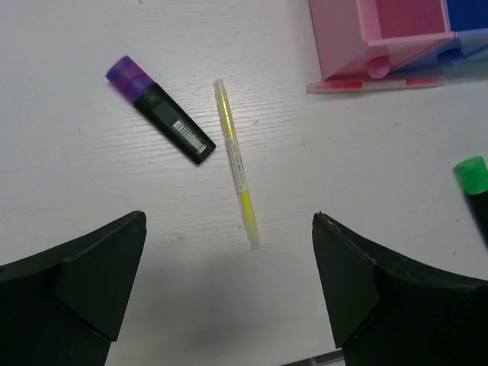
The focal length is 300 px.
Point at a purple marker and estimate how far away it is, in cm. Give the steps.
Pixel: (159, 110)
Endpoints: (114, 65), (208, 156)
Apparent size = sqrt((208 - 114)^2 + (156 - 65)^2) = 131 px
True size ≈ 10.6 cm
Distance = focal length * true size / apparent size = 300 * 10.6 / 131 = 24.3 cm
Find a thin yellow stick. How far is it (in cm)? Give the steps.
Pixel: (236, 164)
Endpoints: (217, 80), (255, 248)
Apparent size = sqrt((255 - 217)^2 + (248 - 80)^2) = 172 px
True size ≈ 15.6 cm
Distance = focal length * true size / apparent size = 300 * 15.6 / 172 = 27.2 cm
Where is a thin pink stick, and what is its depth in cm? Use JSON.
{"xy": [374, 84], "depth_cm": 28.9}
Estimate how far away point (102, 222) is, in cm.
25.1
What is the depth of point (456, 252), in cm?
30.9
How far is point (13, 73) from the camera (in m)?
0.241
